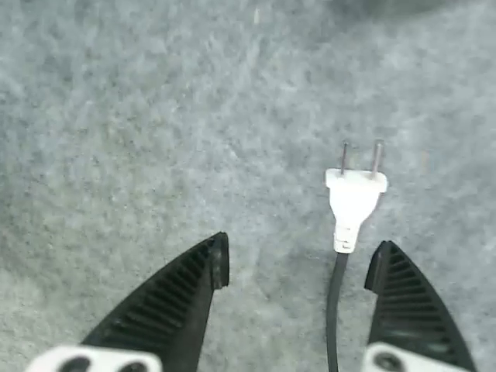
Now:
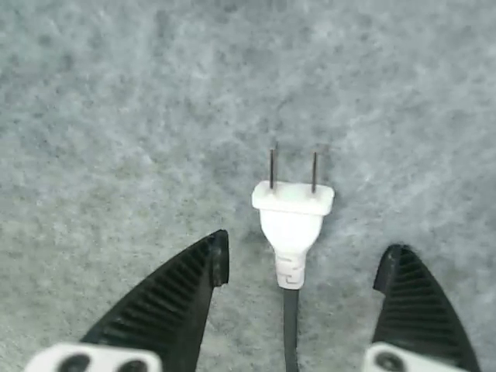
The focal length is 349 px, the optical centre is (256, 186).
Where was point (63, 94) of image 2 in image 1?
[160, 102]
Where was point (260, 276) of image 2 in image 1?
[315, 246]
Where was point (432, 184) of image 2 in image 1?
[457, 167]
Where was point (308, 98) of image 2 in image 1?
[373, 105]
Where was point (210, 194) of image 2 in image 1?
[281, 181]
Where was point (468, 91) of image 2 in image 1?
[485, 102]
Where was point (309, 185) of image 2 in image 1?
[367, 171]
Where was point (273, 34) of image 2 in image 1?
[352, 59]
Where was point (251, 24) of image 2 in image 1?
[336, 52]
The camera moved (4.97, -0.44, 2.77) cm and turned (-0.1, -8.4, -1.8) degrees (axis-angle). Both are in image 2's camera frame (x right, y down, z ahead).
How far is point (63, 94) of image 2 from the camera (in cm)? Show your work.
In image 1: (160, 102)
Lens distortion: small
Without the rotation = (160, 102) rotated by (0.1, 8.4, 1.8) degrees = (216, 102)
Disparity in x = 216 - 63 = 153 px
Pixels from centre = 216 - 256 = -40 px
Depth = (focal length · move right - pixels from centre · move ahead) / disparity = (349 · 4.97 - (-40) · 2.77) / 153 = (1734.53 - (-110.8)) / 153 = 1845.33 / 153 = 12.1 cm
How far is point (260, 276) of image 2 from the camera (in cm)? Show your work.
In image 1: (315, 246)
Lens distortion: small
Without the rotation = (315, 246) rotated by (0.1, 8.4, 1.8) degrees = (367, 250)
Disparity in x = 367 - 260 = 107 px
Pixels from centre = 367 - 256 = 111 px
Depth = (focal length · move right - pixels from centre · move ahead) / disparity = (349 · 4.97 - 111 · 2.77) / 107 = (1734.53 - 307.47) / 107 = 1427.06 / 107 = 13.3 cm
